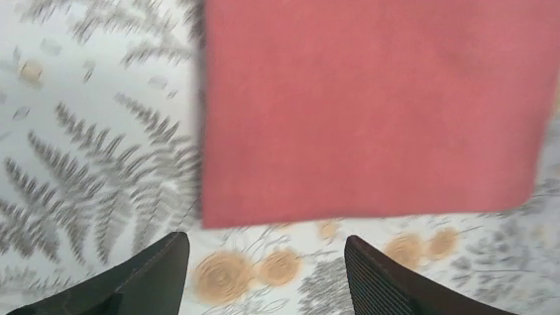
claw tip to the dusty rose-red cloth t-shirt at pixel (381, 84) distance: 14.2 centimeters
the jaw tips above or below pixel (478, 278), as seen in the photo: above
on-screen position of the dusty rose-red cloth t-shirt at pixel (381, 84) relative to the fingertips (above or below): above
